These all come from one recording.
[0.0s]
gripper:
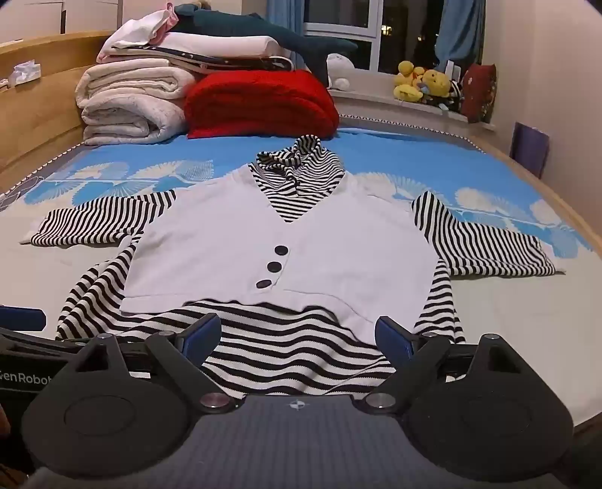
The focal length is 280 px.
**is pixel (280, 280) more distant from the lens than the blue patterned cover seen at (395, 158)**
No.

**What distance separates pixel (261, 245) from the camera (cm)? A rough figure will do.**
From where the picture was taken, pixel (261, 245) is about 43 cm away.

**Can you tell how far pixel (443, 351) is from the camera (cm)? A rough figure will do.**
The camera sees pixel (443, 351) at a depth of 8 cm.

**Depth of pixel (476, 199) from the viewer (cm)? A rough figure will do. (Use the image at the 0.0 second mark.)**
The estimated depth of pixel (476, 199) from the camera is 64 cm.

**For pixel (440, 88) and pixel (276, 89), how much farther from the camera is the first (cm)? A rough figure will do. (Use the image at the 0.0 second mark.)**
Behind pixel (276, 89), at a greater camera distance, sits pixel (440, 88), by 37 cm.

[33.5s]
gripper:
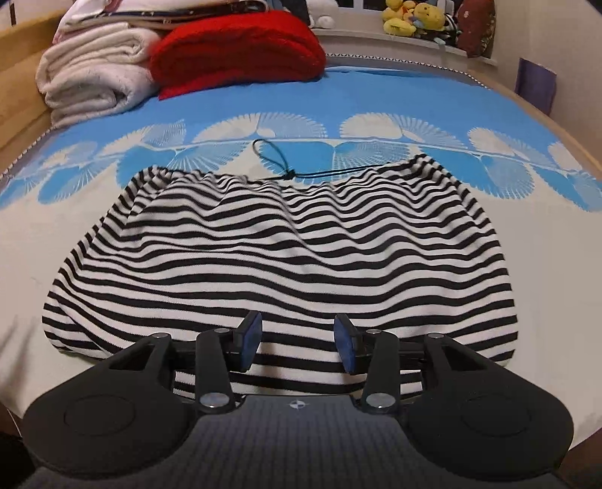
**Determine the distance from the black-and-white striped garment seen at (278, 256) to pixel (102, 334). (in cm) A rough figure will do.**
The straight-line distance between the black-and-white striped garment seen at (278, 256) and pixel (102, 334) is 17 cm.

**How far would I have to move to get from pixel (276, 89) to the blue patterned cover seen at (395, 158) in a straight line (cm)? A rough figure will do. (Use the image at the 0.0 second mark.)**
The segment joining pixel (276, 89) and the blue patterned cover seen at (395, 158) has a length of 47 cm.

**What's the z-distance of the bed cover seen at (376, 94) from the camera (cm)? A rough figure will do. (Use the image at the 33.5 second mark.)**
From the look of it, the bed cover seen at (376, 94) is 69 cm from the camera.

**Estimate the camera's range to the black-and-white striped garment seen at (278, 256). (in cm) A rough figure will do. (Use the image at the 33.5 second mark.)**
The black-and-white striped garment seen at (278, 256) lies at roughly 23 cm from the camera.

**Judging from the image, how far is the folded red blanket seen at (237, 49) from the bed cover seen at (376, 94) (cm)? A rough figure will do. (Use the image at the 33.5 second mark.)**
From the folded red blanket seen at (237, 49) to the bed cover seen at (376, 94) it is 44 cm.

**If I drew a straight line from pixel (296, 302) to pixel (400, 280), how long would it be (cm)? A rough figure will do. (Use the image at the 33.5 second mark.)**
Measured in 3D, the distance from pixel (296, 302) to pixel (400, 280) is 9 cm.

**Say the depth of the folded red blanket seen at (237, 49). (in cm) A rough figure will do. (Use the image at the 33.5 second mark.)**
The distance between the lens and the folded red blanket seen at (237, 49) is 68 cm.

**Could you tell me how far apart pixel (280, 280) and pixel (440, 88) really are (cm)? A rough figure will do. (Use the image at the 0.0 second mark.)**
Between pixel (280, 280) and pixel (440, 88), the distance is 150 cm.

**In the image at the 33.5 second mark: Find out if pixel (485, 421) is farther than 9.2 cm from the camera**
No.

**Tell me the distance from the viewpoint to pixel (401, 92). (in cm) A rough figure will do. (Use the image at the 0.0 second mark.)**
Pixel (401, 92) lies at roughly 125 cm from the camera.

